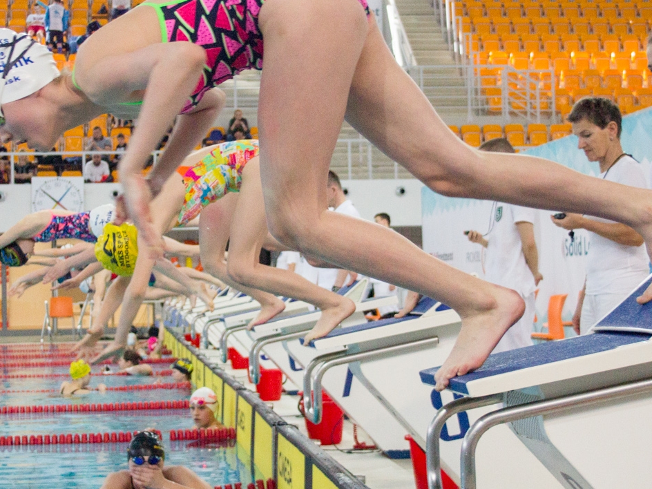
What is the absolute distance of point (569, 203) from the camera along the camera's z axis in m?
2.43

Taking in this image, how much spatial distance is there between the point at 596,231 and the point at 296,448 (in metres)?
1.66

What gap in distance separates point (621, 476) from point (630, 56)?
57.0 feet

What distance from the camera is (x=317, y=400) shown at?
3.62m

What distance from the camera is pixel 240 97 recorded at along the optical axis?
18987 mm

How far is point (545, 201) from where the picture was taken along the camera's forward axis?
7.98 feet

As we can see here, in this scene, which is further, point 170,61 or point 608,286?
point 608,286

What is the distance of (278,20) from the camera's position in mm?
2337

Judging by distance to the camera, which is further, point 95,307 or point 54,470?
point 95,307

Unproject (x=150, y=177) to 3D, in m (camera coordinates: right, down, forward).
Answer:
(-0.48, -0.19, 2.82)

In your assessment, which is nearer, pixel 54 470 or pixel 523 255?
pixel 523 255

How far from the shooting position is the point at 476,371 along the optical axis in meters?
2.24

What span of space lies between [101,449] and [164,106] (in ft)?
17.1

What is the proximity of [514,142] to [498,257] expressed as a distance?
1045 cm

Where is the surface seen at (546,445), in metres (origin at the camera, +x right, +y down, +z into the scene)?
(0.44, 0.41, 2.14)

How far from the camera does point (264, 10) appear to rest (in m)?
2.38

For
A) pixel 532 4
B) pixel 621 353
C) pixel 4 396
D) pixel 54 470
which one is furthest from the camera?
pixel 532 4

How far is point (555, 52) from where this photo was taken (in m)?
19.0

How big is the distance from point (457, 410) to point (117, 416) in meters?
6.96

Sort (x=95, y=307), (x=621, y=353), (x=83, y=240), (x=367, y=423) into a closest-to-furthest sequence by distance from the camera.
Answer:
1. (x=621, y=353)
2. (x=367, y=423)
3. (x=83, y=240)
4. (x=95, y=307)

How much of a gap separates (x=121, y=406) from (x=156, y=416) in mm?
550

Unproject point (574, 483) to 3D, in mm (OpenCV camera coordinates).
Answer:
(517, 497, 2220)

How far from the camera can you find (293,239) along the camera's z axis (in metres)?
2.45
